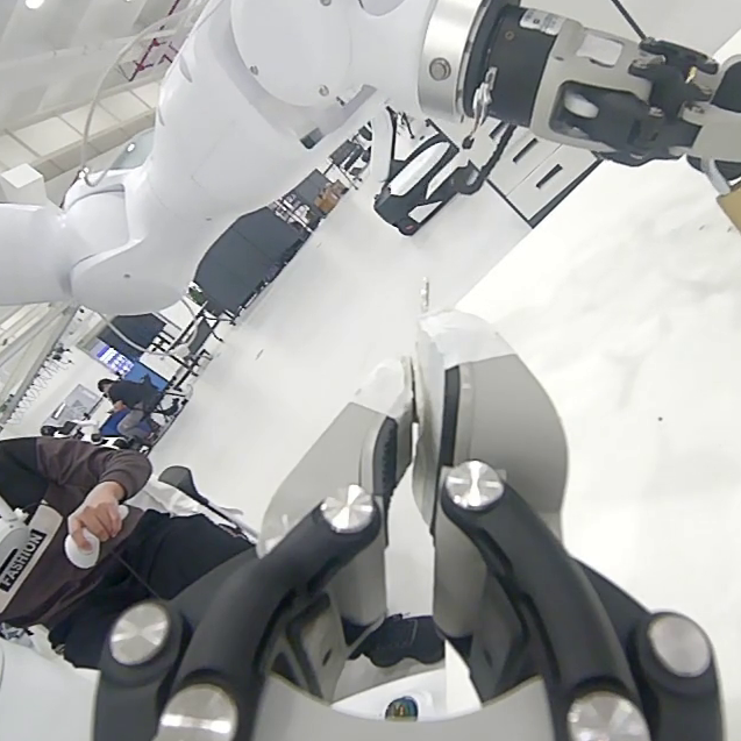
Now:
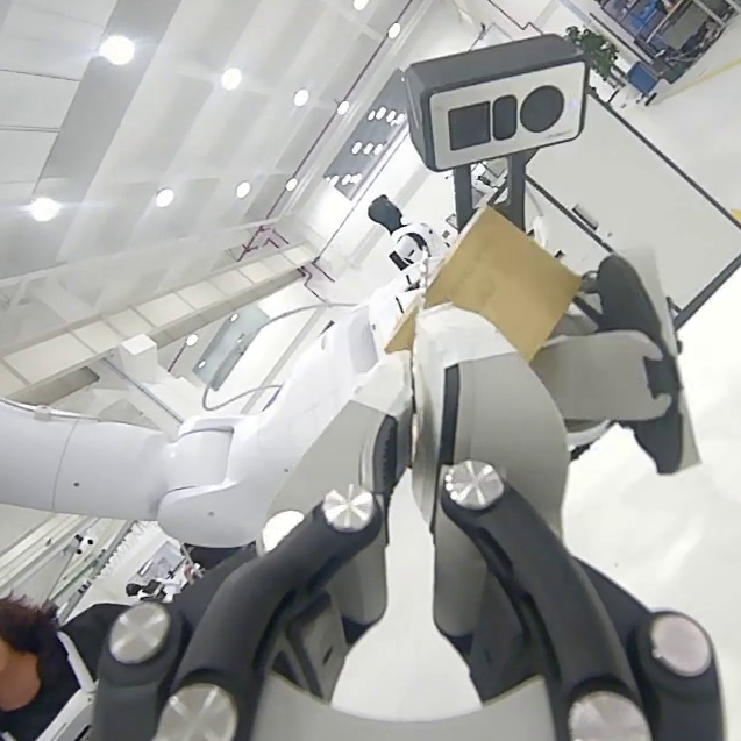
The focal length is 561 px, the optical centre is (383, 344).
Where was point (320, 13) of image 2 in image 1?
out of view
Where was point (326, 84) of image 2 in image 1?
out of view
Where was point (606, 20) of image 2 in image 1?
out of view
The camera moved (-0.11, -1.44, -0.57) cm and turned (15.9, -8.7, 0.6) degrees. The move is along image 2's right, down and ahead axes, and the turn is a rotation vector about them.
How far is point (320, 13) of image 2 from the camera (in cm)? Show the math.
In image 1: out of view, so can't triangulate
Estimated depth ≈ 565.2 cm
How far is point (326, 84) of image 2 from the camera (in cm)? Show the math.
In image 1: out of view, so can't triangulate
Estimated depth ≈ 639.0 cm
